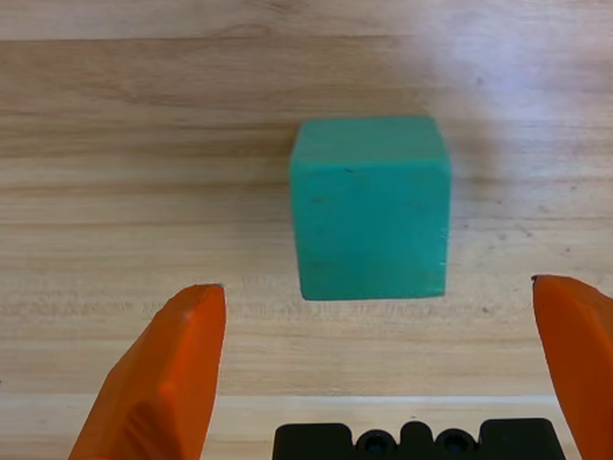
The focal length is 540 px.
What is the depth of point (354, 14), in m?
0.149
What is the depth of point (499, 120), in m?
0.163
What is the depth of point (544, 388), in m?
0.220
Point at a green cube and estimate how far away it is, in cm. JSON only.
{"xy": [370, 178], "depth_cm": 13.0}
